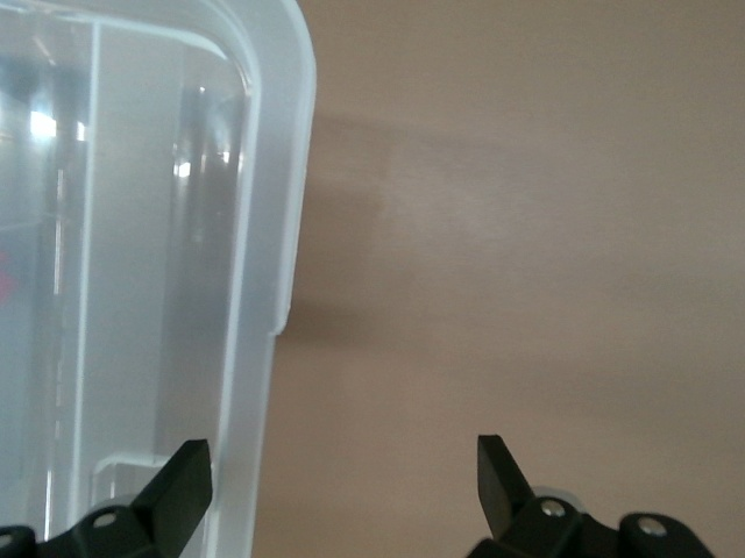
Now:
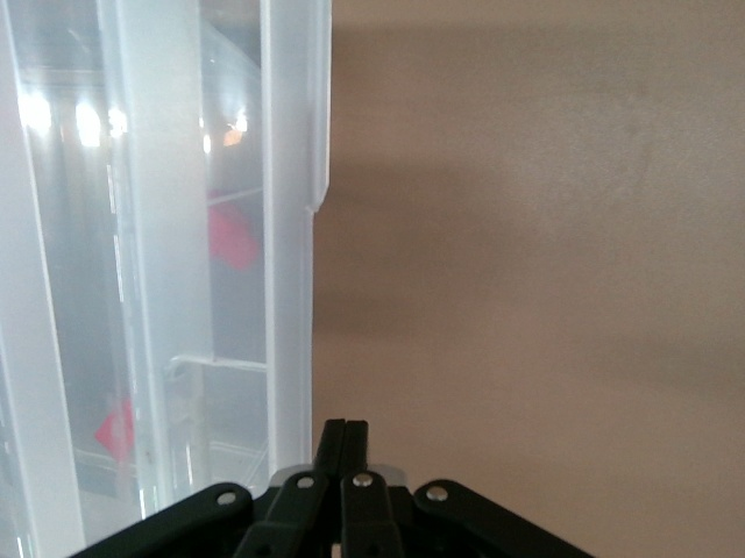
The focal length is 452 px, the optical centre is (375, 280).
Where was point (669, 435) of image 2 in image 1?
[407, 468]
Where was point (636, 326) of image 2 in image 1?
[378, 373]
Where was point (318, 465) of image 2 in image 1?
on the gripper
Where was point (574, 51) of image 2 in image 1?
[327, 134]
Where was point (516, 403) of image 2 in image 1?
[277, 444]
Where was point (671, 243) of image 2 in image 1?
[404, 303]
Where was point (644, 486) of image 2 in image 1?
[387, 515]
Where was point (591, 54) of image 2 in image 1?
[341, 139]
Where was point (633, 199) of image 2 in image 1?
[375, 264]
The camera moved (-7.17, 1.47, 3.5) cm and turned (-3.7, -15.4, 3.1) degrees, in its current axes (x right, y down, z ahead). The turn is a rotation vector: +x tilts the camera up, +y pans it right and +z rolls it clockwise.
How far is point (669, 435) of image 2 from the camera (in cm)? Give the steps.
Match in image 1: (407, 468)
Lens distortion: small
With the camera's turn undone = (407, 468) rotated by (3.7, 15.4, -3.1) degrees = (542, 439)
Disparity in x = 542 - 669 = -127 px
Pixels from centre = 542 - 375 = 167 px
Depth = (focal length * move right - pixels from centre * move ahead) / disparity = (452 * (-7.17) - 167 * 3.5) / (-127) = (-3240.84 - 584.5) / (-127) = -3825.34 / (-127) = 30.1 cm
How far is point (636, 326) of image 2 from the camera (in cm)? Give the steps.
Match in image 1: (378, 373)
Lens distortion: small
With the camera's turn undone = (378, 373) rotated by (3.7, 15.4, -3.1) degrees = (506, 342)
Disparity in x = 506 - 636 = -130 px
Pixels from centre = 506 - 375 = 131 px
Depth = (focal length * move right - pixels from centre * move ahead) / disparity = (452 * (-7.17) - 131 * 3.5) / (-130) = (-3240.84 - 458.5) / (-130) = -3699.34 / (-130) = 28.5 cm
